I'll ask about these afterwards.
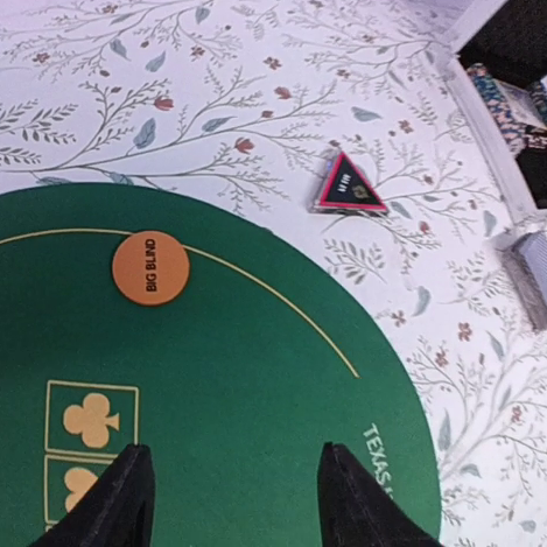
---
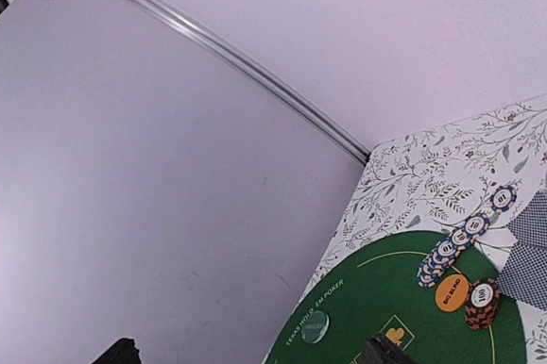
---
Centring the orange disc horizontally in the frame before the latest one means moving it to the right.
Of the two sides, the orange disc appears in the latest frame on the right.
